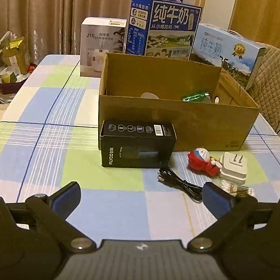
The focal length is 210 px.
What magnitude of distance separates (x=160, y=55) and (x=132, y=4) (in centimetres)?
18.2

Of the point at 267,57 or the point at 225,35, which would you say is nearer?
the point at 225,35

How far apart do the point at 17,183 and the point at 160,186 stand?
0.260 m

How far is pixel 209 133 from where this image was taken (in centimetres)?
40.9

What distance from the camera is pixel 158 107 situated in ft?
1.156

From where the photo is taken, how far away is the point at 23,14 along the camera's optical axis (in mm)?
1243

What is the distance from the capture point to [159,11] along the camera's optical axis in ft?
1.598

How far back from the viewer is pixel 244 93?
0.432m

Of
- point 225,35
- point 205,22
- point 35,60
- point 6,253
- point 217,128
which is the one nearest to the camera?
point 6,253

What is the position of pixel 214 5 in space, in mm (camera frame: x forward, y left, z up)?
(846, -384, 693)

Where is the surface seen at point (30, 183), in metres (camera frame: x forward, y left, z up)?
(0.321, 0.195, -0.078)

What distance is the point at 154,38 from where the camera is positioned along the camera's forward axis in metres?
0.540

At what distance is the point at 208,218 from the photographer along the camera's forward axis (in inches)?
12.62

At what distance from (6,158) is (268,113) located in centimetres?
117.3

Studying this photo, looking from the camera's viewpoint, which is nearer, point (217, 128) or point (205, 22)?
point (217, 128)

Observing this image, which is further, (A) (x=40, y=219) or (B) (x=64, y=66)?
(B) (x=64, y=66)

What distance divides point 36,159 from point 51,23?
58.71 inches

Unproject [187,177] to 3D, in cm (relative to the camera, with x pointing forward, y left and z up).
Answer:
(38.7, -9.1, -7.4)

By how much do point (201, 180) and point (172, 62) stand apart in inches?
12.25

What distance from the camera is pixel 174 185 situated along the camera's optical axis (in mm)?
369

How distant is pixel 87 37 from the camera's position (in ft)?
1.792

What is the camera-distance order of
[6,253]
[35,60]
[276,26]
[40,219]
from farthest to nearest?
1. [35,60]
2. [276,26]
3. [40,219]
4. [6,253]

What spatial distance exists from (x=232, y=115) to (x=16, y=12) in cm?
173.7
